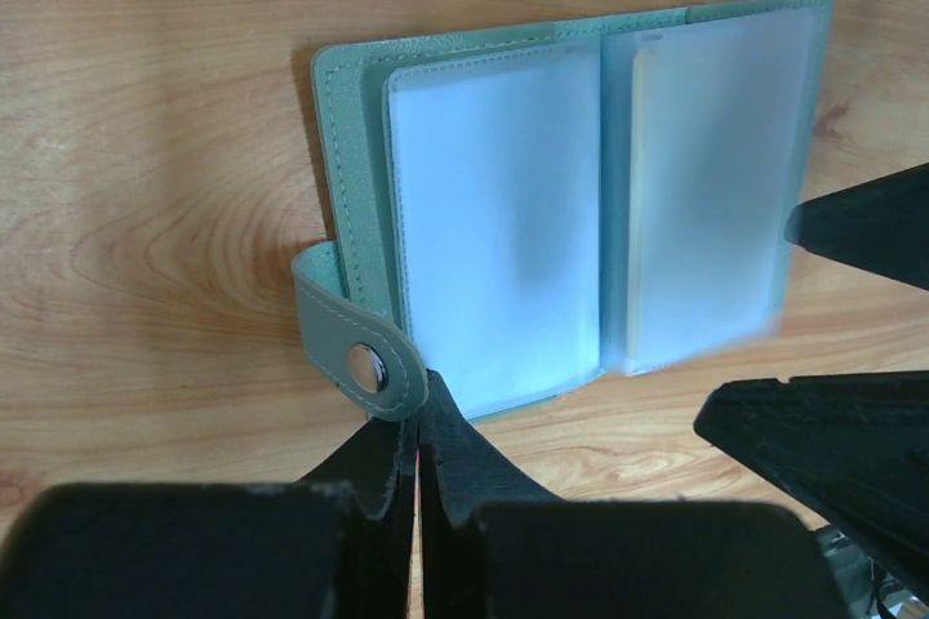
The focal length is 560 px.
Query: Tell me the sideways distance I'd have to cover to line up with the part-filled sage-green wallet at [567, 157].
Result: 3.7 centimetres right
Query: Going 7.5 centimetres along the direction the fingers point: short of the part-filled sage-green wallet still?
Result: no
